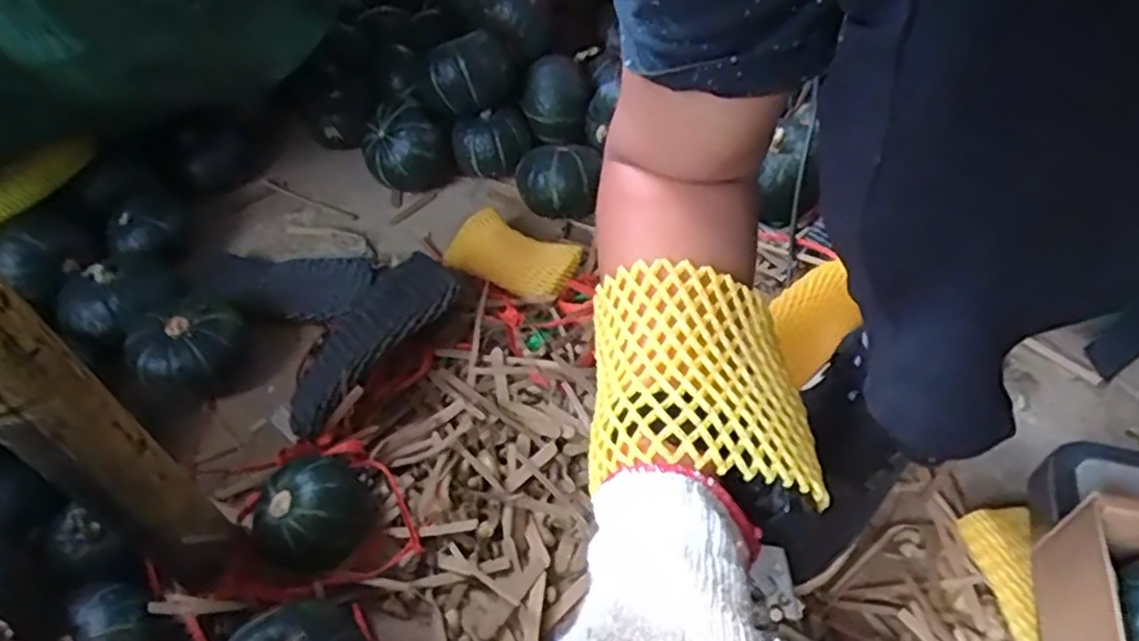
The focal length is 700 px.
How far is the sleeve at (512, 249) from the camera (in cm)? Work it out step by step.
Edge pixels: (457, 231), (569, 280)
Physical size: about 11.0 cm
Size in the image = sqrt((569 - 457)^2 + (280 - 231)^2) = 122 px
Depth = focal length * physical size / size in the image = 700 * 11.0 / 122 = 63.1 cm
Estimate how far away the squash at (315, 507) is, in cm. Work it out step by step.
Edge pixels: (253, 516), (378, 516)
Physical size: about 8.3 cm
Size in the image = 378 - 253 = 125 px
Depth = focal length * physical size / size in the image = 700 * 8.3 / 125 = 46.5 cm
